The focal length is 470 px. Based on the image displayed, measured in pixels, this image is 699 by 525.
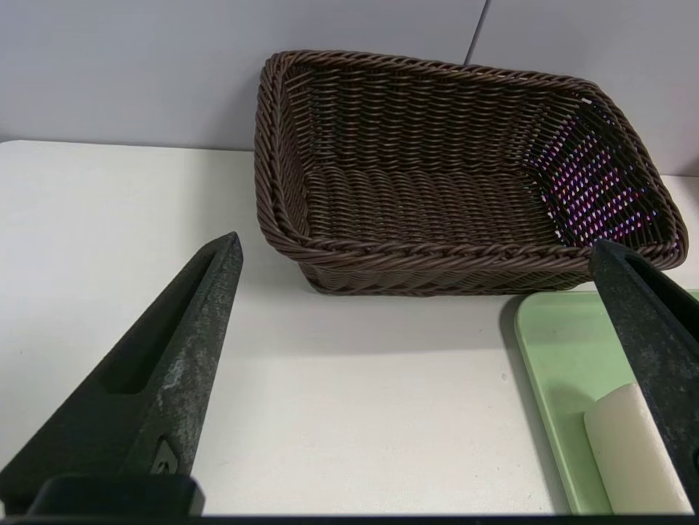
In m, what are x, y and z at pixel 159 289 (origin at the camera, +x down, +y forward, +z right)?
(0.020, 0.351, -0.138)

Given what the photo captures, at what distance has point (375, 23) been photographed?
1.176 feet

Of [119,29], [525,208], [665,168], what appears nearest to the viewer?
[119,29]

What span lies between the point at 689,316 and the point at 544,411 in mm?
257

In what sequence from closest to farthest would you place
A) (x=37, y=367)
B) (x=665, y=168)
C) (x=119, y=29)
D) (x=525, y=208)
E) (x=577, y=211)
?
(x=37, y=367)
(x=119, y=29)
(x=577, y=211)
(x=525, y=208)
(x=665, y=168)

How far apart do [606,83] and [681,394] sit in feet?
1.376

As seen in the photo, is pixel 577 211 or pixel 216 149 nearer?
pixel 577 211

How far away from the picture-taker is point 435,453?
304mm

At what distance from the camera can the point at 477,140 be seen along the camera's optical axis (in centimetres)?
43.1

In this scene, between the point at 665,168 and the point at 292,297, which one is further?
the point at 665,168

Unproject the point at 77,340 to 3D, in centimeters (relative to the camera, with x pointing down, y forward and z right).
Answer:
(5.2, 32.1, -18.0)

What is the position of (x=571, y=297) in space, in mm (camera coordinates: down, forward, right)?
(30, 380, 185)

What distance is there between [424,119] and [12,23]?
0.313 meters

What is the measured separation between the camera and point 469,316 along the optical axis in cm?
36.9

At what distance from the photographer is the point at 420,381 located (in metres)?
0.332

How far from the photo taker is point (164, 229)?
384mm

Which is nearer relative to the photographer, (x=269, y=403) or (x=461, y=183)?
(x=269, y=403)

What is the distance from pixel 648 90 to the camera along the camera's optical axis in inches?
16.61

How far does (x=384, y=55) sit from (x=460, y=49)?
64mm

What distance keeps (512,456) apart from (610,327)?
150 mm

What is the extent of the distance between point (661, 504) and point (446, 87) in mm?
330

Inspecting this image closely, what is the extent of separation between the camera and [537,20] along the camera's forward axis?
1.192ft

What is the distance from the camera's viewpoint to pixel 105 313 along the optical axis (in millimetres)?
335
